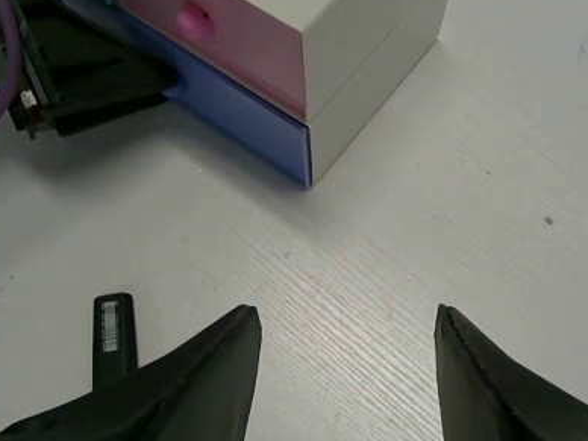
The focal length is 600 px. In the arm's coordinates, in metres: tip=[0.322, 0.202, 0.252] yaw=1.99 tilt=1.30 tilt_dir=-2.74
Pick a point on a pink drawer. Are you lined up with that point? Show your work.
Pink drawer: pixel (214, 23)
Where the gripper would land if it went straight down: (338, 436)
Gap right in the image ≈ -0.075 m
Gap up in the image ≈ 0.196 m
Image right, in the arm's axes = (cos(yaw), sin(yaw)) = (cos(1.99), sin(1.99)) = (-0.407, 0.913)
Image up, in the arm's axes = (-sin(yaw), cos(yaw)) = (-0.913, -0.407)
Move = gap right · image right + gap up · image up = -0.075 · (-0.407, 0.913) + 0.196 · (-0.913, -0.407) = (-0.148, -0.148) m
New position = tip + move = (0.322, 0.202) + (-0.148, -0.148) = (0.174, 0.054) m
Distance to move = √((-0.148)² + (-0.148)²) = 0.209 m
Lined up (within 0.02 m)? 0.209 ≥ 0.02, so no
